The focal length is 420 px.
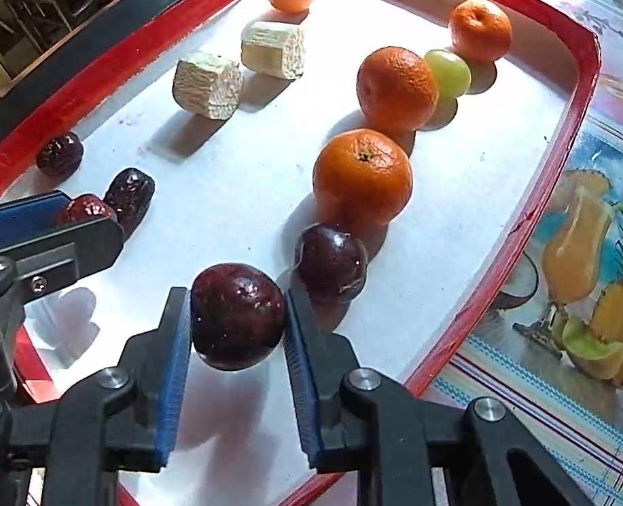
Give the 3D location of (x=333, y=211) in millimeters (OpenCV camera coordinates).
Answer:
(8, -15, 149)

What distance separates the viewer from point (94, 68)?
0.592 feet

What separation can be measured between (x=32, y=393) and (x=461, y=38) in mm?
241

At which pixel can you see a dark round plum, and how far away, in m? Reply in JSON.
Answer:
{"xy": [238, 316], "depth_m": 0.109}

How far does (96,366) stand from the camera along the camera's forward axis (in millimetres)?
145

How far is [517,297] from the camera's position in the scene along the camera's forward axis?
0.151 metres

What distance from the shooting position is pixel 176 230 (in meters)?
0.169

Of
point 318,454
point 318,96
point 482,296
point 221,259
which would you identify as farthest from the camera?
point 318,96

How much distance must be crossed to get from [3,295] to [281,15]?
8.71 inches

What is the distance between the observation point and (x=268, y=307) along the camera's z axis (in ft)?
0.368

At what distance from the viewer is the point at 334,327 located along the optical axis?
0.150m

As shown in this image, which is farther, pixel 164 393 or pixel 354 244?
pixel 354 244

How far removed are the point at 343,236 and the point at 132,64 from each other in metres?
0.155

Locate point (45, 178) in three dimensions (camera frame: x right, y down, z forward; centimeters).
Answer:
(-13.8, -3.6, 18.3)

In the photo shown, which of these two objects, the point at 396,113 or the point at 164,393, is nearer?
the point at 164,393

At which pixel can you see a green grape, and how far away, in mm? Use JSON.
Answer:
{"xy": [448, 72], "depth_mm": 172}

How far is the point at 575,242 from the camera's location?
157 mm

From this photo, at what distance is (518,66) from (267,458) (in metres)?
0.224

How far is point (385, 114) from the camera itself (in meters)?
0.165
